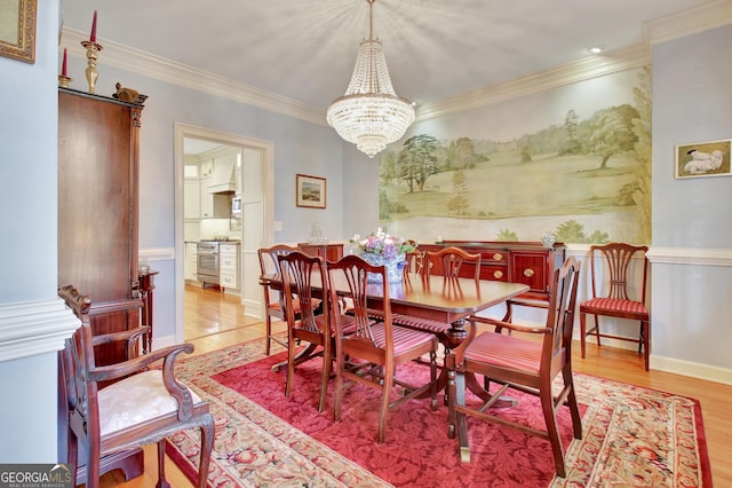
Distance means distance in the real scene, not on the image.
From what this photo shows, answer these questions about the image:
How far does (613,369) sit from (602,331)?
0.74 m

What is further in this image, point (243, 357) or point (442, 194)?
point (442, 194)

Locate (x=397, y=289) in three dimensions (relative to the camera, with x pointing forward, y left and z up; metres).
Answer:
(2.36, -0.21, -0.30)

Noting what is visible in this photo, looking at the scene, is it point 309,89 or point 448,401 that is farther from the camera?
point 309,89

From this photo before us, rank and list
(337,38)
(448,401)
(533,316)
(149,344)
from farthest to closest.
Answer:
1. (533,316)
2. (337,38)
3. (149,344)
4. (448,401)

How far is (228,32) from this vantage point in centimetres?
303

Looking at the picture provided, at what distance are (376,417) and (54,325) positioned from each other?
5.81ft

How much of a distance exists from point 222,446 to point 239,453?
124 millimetres

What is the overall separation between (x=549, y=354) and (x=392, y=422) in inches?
39.7

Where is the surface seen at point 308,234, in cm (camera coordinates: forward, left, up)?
(505, 83, 14)

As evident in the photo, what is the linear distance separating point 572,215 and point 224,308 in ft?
15.8

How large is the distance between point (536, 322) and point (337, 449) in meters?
2.99

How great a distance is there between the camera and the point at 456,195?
178 inches

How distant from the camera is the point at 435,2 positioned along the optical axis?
2613mm

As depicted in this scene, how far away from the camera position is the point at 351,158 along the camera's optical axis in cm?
542

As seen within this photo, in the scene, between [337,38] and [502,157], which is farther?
[502,157]

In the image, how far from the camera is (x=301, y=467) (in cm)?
170

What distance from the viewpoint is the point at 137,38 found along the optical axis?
10.1ft

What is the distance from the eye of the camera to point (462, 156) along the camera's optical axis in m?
4.47

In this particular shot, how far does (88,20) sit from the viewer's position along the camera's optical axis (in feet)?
9.23

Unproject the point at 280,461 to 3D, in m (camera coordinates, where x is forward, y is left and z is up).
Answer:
(1.75, 0.43, -1.08)

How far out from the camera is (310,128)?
5.02 m

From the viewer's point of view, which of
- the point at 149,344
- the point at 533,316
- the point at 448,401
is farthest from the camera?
the point at 533,316
